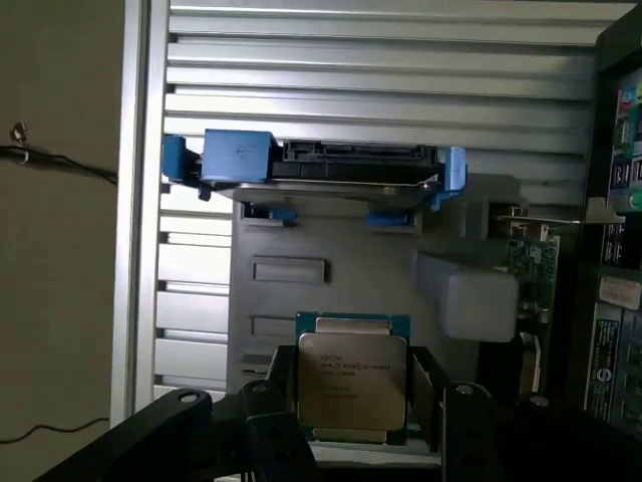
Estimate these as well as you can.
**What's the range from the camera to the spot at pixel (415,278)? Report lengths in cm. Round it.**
30 centimeters

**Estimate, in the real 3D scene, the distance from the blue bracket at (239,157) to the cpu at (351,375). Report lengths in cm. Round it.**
9 centimeters

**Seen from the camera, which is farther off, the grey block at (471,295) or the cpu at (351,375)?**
the grey block

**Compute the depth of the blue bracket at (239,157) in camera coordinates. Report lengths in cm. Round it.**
15 centimeters

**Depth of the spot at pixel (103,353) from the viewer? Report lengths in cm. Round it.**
119 centimeters

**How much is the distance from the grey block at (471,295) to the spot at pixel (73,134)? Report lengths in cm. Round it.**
134 centimeters

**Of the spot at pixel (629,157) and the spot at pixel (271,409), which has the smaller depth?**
the spot at pixel (271,409)

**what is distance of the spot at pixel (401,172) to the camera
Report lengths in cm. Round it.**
15 centimeters

